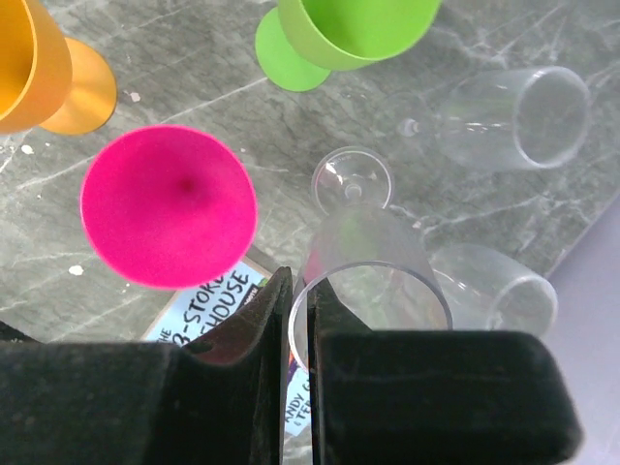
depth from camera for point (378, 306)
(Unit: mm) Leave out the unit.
142
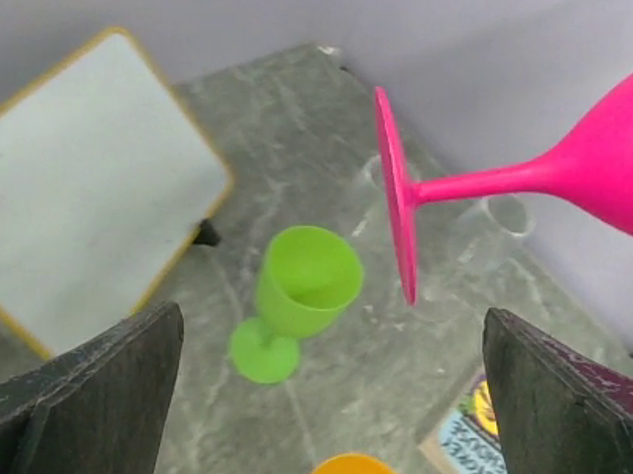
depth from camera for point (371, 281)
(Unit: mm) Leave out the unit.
734
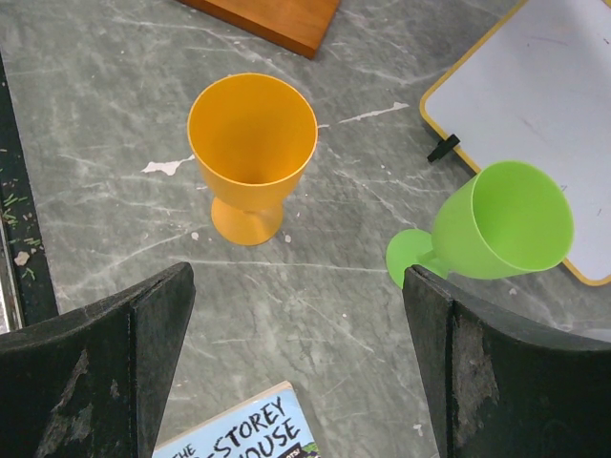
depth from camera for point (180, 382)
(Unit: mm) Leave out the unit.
338
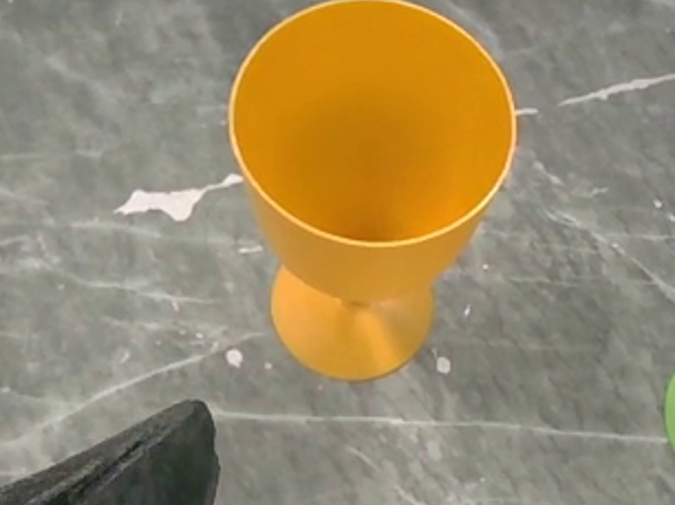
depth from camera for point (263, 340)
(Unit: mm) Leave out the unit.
402
